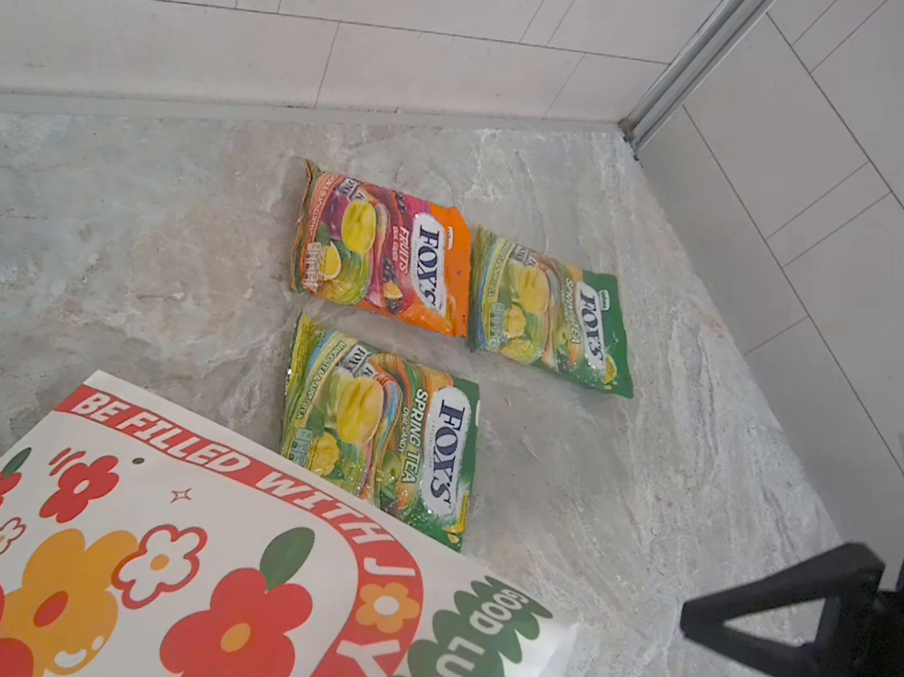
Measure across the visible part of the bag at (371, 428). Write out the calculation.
Physical span ~ 16.3 cm
Edge pixels: (285, 393), (473, 470)
Span in the image = sqrt((473 - 285)**2 + (470 - 393)**2) = 203 px
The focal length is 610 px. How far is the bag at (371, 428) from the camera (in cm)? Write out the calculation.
Distance from the camera = focal length * physical span / span in the image = 610 * 16.3 / 203 = 49.0 cm
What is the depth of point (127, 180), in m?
0.498
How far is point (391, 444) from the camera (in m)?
0.479
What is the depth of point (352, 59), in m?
0.601
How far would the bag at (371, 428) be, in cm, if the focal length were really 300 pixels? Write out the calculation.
Distance from the camera = focal length * physical span / span in the image = 300 * 16.3 / 203 = 24.1 cm
